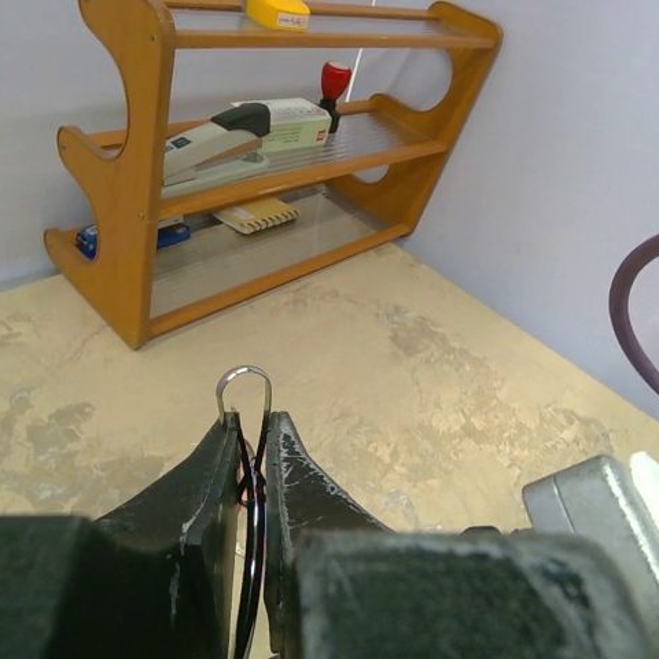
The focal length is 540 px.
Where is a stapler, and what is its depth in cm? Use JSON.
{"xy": [213, 154], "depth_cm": 48.7}
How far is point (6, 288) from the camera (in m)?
0.572
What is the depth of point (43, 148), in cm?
53.9
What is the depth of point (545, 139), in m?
0.649
